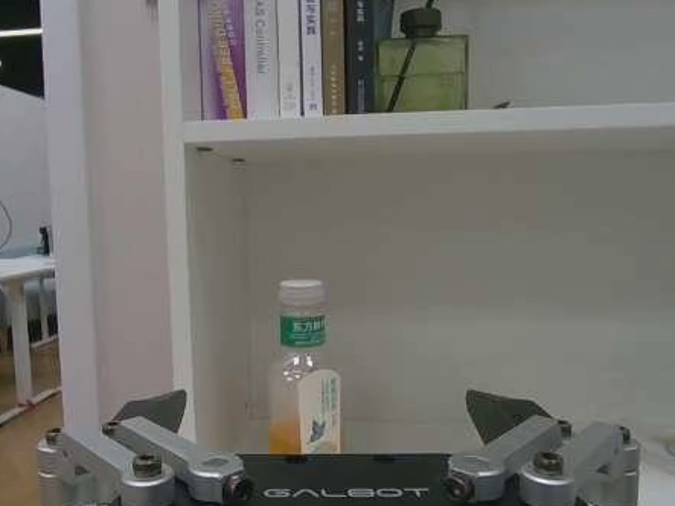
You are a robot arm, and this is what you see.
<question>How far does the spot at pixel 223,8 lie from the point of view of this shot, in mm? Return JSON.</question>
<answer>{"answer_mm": 550}</answer>
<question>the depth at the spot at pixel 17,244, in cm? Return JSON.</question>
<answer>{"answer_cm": 498}</answer>
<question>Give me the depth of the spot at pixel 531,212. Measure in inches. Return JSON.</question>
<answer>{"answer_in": 29}</answer>
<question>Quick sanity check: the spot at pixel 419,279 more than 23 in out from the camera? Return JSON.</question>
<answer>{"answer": true}</answer>
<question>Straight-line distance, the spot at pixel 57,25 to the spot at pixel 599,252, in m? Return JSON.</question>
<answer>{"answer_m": 0.73}</answer>
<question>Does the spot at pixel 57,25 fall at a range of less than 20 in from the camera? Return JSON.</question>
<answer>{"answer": false}</answer>
